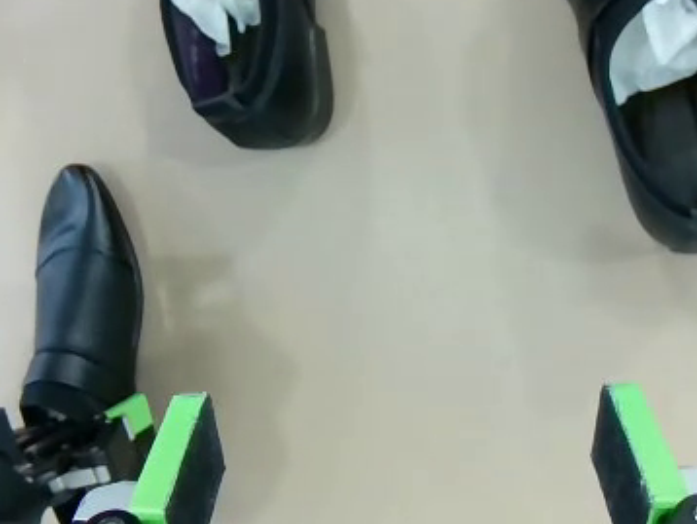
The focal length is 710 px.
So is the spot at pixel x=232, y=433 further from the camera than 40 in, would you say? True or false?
false
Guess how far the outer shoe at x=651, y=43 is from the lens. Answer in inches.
approx. 12.0 in
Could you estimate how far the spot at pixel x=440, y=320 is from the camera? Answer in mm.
approx. 433 mm
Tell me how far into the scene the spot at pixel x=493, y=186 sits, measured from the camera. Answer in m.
approx. 0.414 m
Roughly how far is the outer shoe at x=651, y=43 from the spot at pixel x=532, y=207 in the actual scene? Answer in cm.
approx. 13.0 cm
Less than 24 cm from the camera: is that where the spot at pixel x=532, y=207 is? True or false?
false
